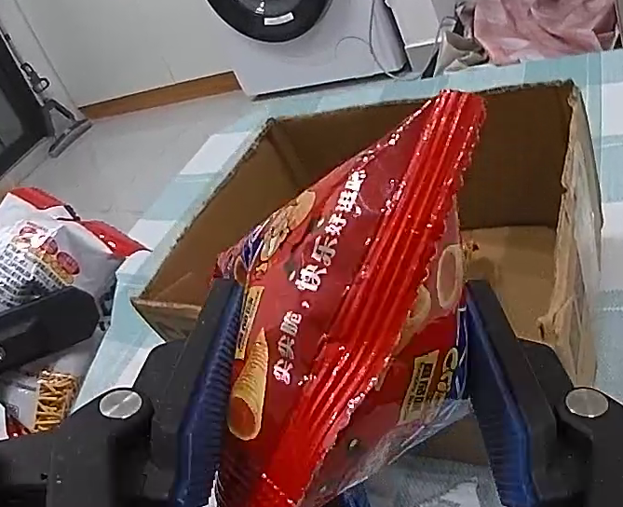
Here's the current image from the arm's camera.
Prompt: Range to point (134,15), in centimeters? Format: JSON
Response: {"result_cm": 243.5}

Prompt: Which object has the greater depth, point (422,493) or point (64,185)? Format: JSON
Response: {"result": "point (64,185)"}

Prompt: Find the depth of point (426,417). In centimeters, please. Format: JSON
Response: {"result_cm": 11.0}

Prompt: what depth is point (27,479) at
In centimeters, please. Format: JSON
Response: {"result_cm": 7.3}

